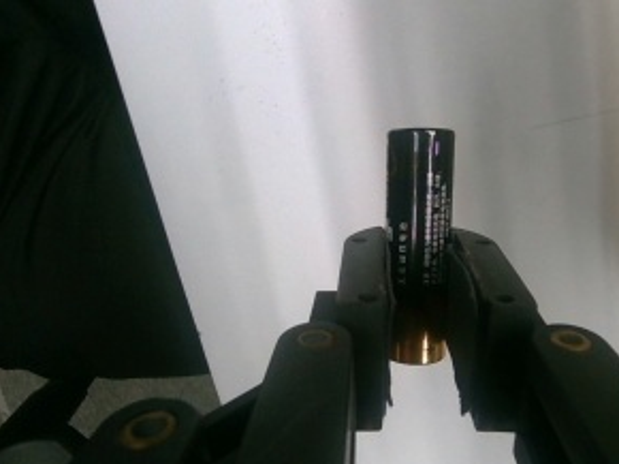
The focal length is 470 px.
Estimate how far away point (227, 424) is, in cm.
6.7
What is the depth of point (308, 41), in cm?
23.9
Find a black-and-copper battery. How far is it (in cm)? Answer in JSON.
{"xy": [419, 148], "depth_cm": 9.8}
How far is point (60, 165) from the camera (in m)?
0.334
